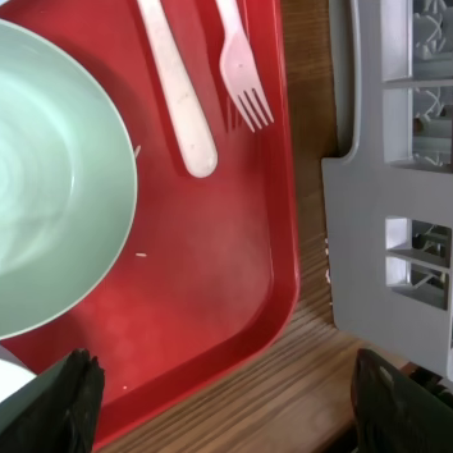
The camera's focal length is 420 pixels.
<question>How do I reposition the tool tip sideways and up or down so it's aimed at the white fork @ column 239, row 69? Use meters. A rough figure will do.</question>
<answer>right: 0.01 metres, up: 0.05 metres</answer>
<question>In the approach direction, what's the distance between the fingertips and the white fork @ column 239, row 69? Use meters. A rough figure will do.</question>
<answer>0.19 metres</answer>
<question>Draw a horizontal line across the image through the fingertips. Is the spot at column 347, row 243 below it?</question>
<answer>no</answer>
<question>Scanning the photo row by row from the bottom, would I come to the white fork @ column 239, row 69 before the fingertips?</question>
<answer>no</answer>
